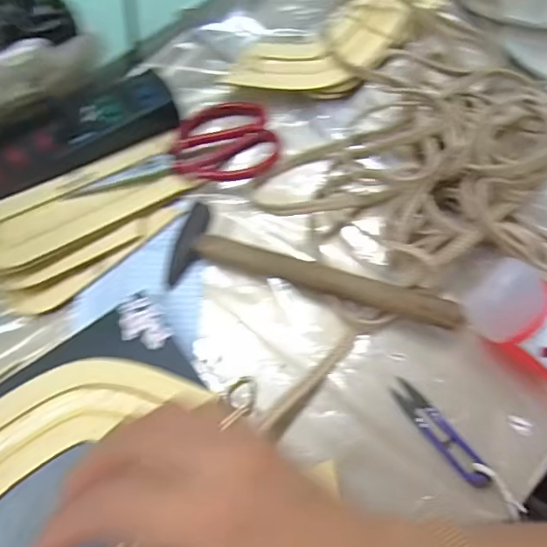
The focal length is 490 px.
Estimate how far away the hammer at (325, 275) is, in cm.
42.7
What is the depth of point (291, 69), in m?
0.50
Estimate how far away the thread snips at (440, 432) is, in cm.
38.9
